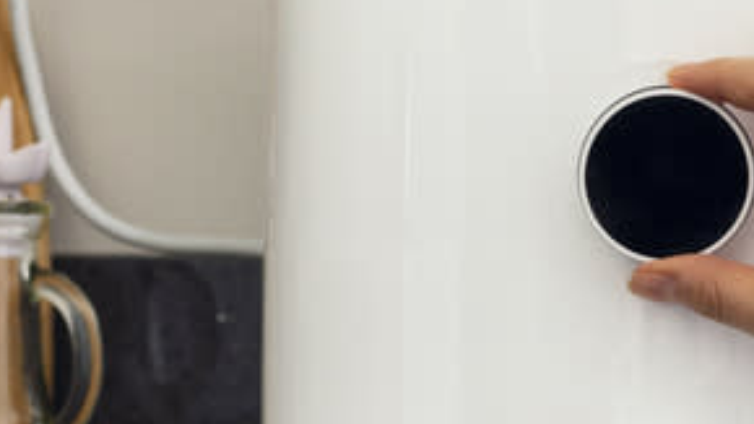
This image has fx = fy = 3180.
How about the black circular dial at (666, 172), does it exceed 3.6cm across?
Yep
depth from camera for the black circular dial at (666, 172)
Roughly is fine.
90cm
